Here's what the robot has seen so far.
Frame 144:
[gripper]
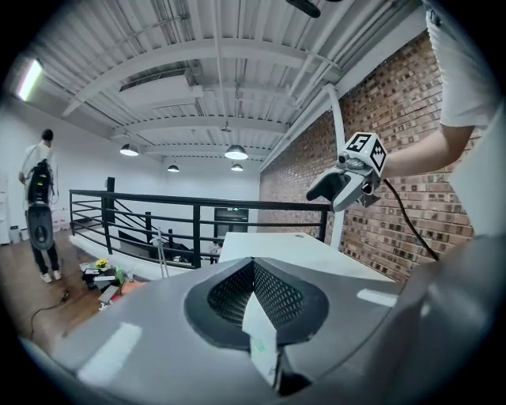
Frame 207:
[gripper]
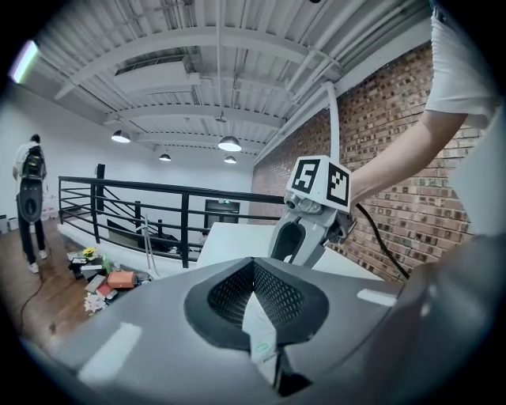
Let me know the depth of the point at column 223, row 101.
2.25 m
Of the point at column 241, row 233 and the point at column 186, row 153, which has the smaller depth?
the point at column 241, row 233
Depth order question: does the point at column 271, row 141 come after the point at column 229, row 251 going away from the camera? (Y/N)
Y
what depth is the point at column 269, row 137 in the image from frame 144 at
3.68 m
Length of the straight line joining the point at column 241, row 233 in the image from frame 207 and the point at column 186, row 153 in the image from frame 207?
5.69 m
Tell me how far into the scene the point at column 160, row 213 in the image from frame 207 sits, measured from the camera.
4.63 m
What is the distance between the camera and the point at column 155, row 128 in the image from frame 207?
3.31 m
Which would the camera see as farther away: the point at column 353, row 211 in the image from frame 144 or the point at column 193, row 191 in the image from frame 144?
the point at column 193, row 191 in the image from frame 144
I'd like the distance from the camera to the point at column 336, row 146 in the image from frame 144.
1.29 m
